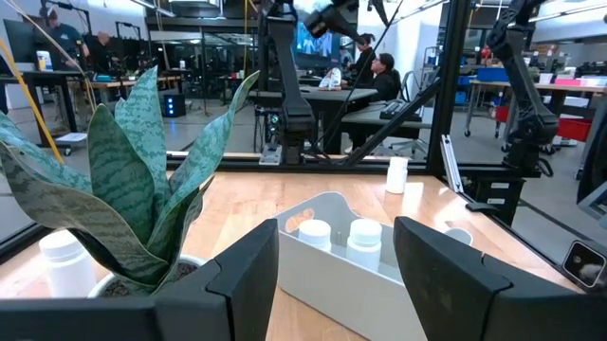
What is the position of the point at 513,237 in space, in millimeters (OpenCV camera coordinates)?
(337, 103, 494)

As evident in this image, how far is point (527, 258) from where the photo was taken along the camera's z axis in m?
0.440

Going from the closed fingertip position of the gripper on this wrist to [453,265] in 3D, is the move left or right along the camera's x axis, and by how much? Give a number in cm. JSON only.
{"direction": "right", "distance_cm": 2.4}

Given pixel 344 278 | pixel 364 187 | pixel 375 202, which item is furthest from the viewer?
pixel 364 187

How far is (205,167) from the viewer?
21.3cm

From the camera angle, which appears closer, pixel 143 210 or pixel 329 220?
pixel 143 210

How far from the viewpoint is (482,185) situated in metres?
0.801

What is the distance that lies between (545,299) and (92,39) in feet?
16.553

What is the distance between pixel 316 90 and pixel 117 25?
403.4cm

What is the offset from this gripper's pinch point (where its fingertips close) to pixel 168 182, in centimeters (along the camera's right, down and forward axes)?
(-11.8, -1.2, 13.0)

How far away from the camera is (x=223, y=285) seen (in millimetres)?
61

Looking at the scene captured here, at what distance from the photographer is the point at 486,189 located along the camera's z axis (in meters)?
0.804

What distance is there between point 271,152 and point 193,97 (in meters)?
4.528

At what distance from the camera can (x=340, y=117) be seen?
1.266m

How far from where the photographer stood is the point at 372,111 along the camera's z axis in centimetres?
142.2

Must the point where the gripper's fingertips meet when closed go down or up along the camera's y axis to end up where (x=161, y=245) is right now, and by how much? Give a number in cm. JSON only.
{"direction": "down", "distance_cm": 3.3}

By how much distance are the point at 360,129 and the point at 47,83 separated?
391.8 cm

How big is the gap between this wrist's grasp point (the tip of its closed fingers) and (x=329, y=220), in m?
0.326

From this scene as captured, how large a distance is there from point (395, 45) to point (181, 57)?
3.255 meters

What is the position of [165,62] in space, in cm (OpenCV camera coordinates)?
(-215.4, -171.5, 467.6)

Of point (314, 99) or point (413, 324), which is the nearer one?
point (413, 324)

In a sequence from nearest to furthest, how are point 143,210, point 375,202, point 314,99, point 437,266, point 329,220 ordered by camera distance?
1. point 437,266
2. point 143,210
3. point 329,220
4. point 375,202
5. point 314,99

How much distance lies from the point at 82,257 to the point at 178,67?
16.585 feet

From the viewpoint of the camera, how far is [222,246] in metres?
0.447

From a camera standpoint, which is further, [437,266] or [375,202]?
[375,202]

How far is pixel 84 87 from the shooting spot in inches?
143.97

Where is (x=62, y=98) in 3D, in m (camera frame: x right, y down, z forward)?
(-2.877, -0.894, 3.582)
